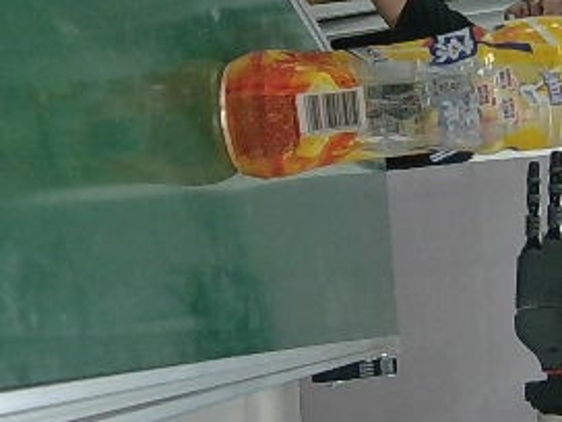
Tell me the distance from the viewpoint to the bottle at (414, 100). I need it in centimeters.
48.8

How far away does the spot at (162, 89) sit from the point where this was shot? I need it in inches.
15.5

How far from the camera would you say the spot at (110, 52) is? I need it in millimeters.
341

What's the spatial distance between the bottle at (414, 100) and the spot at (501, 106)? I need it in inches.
1.8

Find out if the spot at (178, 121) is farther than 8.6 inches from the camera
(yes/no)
Yes

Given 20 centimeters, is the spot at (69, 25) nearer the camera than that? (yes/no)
No

